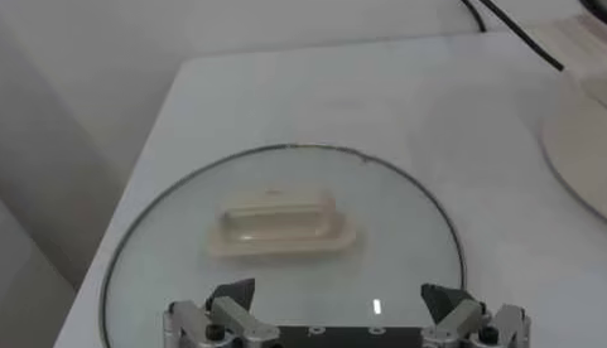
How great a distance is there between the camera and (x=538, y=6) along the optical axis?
1.975 ft

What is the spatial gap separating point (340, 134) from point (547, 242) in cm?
22.8

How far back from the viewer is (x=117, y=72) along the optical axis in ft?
2.14

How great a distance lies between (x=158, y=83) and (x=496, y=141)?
504 millimetres

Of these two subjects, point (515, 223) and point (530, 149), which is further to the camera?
point (530, 149)

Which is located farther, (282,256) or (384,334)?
(282,256)

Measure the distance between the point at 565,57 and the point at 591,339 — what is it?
19.7cm

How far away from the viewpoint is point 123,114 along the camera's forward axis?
0.70 meters

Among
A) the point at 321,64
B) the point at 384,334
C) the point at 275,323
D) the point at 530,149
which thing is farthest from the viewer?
the point at 321,64

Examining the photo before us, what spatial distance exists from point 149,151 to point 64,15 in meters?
0.28

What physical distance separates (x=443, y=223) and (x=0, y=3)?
64.0cm

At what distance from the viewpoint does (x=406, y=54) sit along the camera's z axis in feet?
1.89

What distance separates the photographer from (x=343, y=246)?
304 mm

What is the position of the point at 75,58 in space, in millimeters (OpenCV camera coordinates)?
(-340, -172, 634)

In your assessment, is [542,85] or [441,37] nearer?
[542,85]

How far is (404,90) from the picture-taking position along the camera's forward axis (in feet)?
1.68

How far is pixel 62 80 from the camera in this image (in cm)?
65.5

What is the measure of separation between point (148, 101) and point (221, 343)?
0.61 m

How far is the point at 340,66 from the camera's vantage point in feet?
1.88

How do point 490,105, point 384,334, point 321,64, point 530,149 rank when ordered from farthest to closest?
point 321,64 > point 490,105 > point 530,149 > point 384,334

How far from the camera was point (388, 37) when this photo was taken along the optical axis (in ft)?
2.04

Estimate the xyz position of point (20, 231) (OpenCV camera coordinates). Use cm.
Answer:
(-44.6, 9.1, 66.3)

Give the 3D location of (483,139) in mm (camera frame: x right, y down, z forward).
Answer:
(189, -36, 428)
